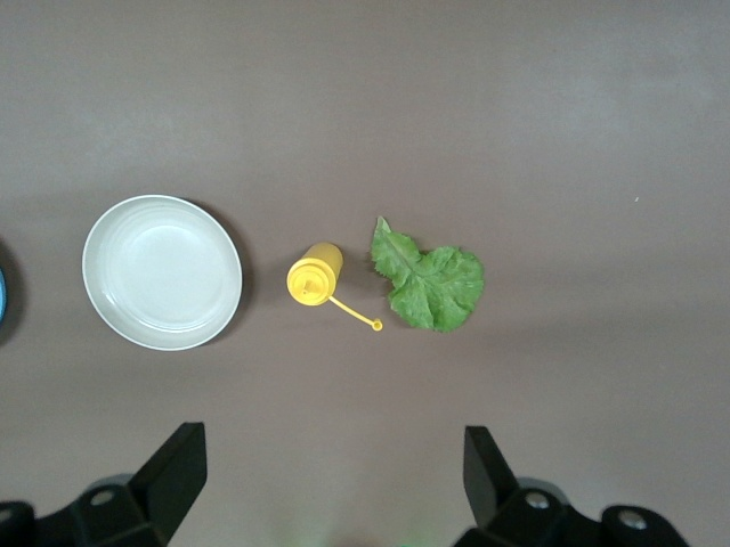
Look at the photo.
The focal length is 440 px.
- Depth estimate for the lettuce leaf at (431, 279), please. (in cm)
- 55.4 centimetres
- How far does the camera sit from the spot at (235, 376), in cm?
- 59.9 centimetres
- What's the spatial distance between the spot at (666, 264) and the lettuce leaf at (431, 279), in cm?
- 30.6 centimetres
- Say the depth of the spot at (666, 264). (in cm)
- 56.4 centimetres
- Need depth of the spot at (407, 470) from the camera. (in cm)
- 63.0 centimetres
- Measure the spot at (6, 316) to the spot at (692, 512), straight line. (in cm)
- 100.5 centimetres
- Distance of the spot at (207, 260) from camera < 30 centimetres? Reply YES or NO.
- NO
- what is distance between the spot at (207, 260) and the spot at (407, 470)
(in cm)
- 40.3 centimetres
